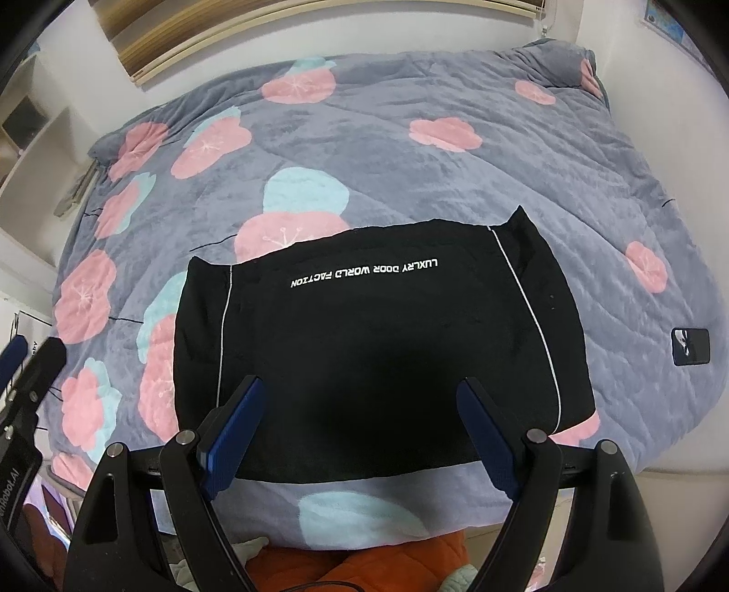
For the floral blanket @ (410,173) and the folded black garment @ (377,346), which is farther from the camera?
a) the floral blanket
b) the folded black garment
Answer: a
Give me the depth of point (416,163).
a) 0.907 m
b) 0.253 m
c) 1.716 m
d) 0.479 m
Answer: d
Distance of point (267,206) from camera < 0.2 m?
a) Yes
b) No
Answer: b
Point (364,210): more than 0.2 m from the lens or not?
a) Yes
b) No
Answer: a
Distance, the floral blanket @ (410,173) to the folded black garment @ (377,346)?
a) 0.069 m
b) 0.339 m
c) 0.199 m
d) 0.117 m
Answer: b
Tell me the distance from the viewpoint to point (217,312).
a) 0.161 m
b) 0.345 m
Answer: b
